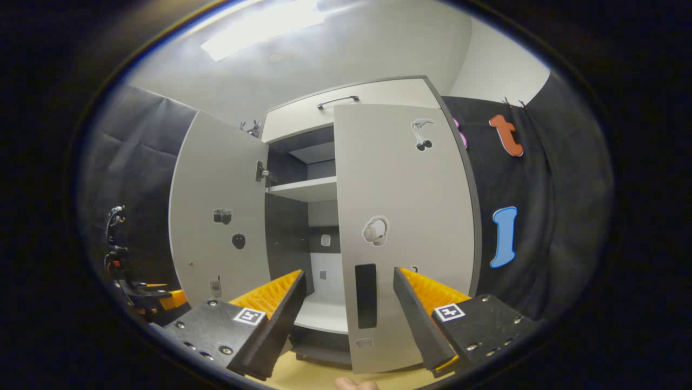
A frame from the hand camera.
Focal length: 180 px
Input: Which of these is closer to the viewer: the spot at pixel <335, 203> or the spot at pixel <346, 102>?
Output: The spot at pixel <335, 203> and the spot at pixel <346, 102> differ in depth, and the closer of them is the spot at pixel <346, 102>.
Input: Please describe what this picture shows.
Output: A robotic gripper with orange and black fingers faces a pale cabinet with an open door, set against dark fabric in a lit room.
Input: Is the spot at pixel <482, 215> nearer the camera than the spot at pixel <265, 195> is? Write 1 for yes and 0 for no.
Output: 0
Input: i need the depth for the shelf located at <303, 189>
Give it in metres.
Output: Measured from the camera, the shelf located at <303, 189> is 0.482 m away.
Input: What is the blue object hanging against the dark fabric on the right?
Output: A blue letter-shaped decoration.
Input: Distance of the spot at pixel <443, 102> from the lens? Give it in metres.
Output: Looking through the camera, the spot at pixel <443, 102> is about 0.319 m away.
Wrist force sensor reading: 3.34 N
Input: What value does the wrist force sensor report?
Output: 3.34 N
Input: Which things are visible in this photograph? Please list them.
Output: The photograph shows a cabinet with stickers on its doors, two gripper fingers, dark curtains, colored letters and a ceiling light.
